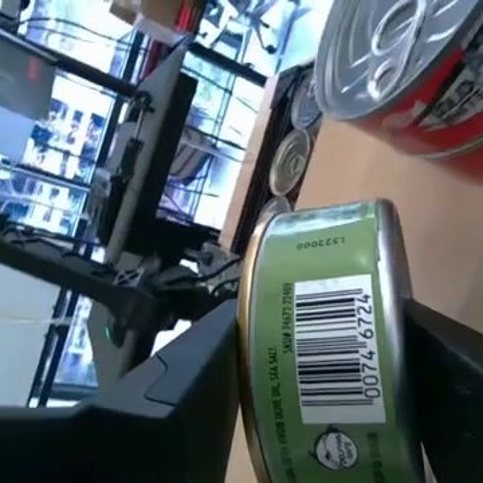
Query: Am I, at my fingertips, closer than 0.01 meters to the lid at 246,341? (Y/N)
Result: N
